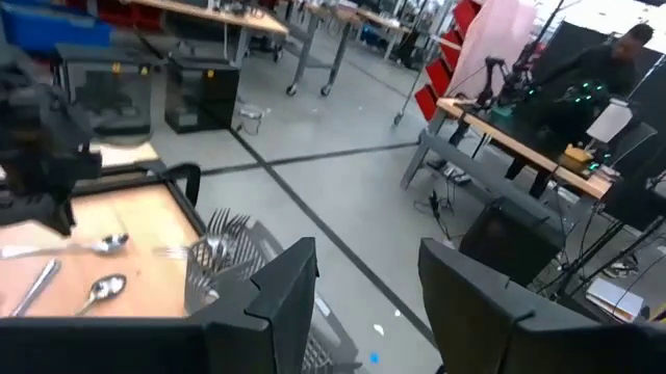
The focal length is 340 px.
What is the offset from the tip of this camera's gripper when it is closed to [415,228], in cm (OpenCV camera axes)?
(58.7, 27.4, 238.7)

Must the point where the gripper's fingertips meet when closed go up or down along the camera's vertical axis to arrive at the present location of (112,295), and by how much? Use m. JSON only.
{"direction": "down", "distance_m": 0.157}

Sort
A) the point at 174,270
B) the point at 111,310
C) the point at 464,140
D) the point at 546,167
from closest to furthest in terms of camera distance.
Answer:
the point at 111,310 < the point at 174,270 < the point at 546,167 < the point at 464,140

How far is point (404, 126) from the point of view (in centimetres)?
419.5

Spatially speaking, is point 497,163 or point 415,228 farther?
point 497,163

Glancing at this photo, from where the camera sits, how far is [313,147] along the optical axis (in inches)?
117.22

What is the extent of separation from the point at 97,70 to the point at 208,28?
1.35m

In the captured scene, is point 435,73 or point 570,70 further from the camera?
point 435,73

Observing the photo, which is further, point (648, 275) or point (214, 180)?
point (648, 275)

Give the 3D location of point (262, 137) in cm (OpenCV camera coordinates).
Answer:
(-60.9, -42.9, 282.1)

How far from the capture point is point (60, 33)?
2.14m

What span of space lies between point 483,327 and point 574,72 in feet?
11.42

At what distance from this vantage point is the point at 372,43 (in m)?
6.76

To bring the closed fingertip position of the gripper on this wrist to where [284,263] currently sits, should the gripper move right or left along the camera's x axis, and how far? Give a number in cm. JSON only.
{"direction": "left", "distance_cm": 2.3}

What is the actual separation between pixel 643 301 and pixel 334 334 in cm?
278.2

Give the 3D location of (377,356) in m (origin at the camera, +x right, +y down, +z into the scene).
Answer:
(0.193, 0.774, 1.537)

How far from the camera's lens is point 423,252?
96 mm

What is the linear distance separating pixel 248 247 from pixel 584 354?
0.52m

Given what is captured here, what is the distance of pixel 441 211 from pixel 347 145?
3.486 ft

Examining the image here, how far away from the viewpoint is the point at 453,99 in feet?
8.47

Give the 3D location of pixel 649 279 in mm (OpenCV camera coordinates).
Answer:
(2345, 681, 2481)

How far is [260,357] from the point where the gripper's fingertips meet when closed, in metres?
0.06

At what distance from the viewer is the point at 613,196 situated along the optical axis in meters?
2.18

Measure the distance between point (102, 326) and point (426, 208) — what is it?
2.84m

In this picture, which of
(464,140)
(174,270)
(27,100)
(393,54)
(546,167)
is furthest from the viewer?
(393,54)

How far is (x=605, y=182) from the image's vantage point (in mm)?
2081

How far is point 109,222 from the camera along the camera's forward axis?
25.94 inches
